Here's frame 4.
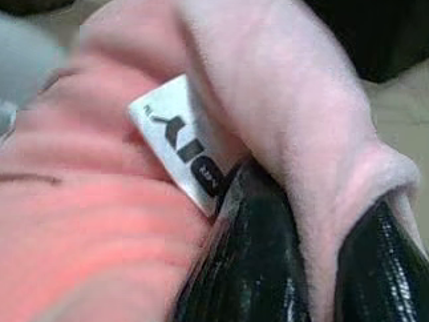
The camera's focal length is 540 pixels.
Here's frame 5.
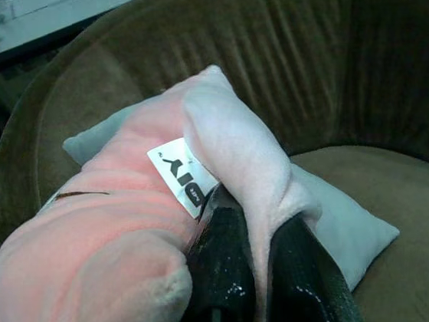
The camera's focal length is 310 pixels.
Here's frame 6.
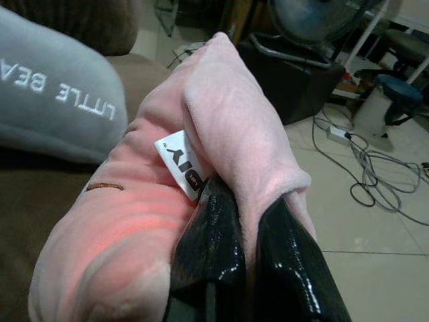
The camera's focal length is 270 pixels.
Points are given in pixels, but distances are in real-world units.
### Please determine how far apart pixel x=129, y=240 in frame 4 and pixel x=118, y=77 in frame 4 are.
The segment joining pixel x=129, y=240 in frame 4 and pixel x=118, y=77 in frame 4 has a length of 49 mm.

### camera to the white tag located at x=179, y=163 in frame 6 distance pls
The camera's distance to the white tag located at x=179, y=163 in frame 6 comes out to 110 mm.

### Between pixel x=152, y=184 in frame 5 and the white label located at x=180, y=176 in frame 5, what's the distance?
The real-world distance between pixel x=152, y=184 in frame 5 and the white label located at x=180, y=176 in frame 5 is approximately 13 mm.

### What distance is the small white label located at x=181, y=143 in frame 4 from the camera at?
Looking through the camera, the small white label located at x=181, y=143 in frame 4 is about 112 mm away.

